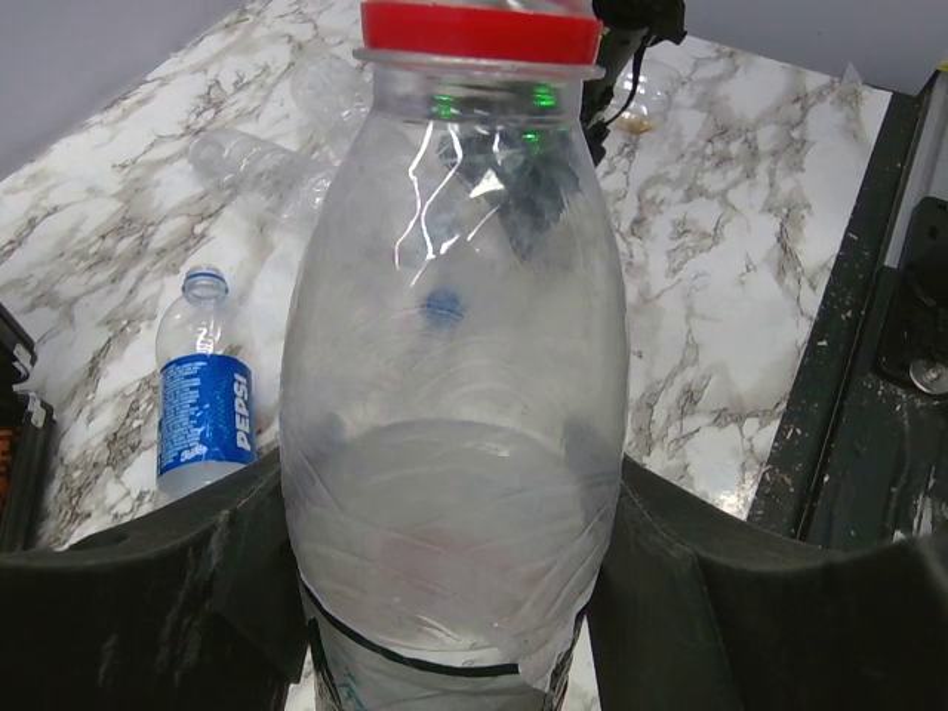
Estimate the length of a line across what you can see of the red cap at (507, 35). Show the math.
True size ≈ 2.9 cm
Endpoints: (363, 24), (597, 42)
Size in pixels = sqrt((597 - 363)^2 + (42 - 24)^2) = 235 px
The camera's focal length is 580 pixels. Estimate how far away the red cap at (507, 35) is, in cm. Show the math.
Distance from the camera = focal length * true size / size in pixels = 580 * 2.9 / 235 = 7.2 cm
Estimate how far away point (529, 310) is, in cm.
7.7
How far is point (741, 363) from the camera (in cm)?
42.9
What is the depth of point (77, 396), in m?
0.426
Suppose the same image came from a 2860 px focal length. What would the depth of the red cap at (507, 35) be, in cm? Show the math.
Distance from the camera = focal length * true size / size in pixels = 2860 * 2.9 / 235 = 35.3 cm
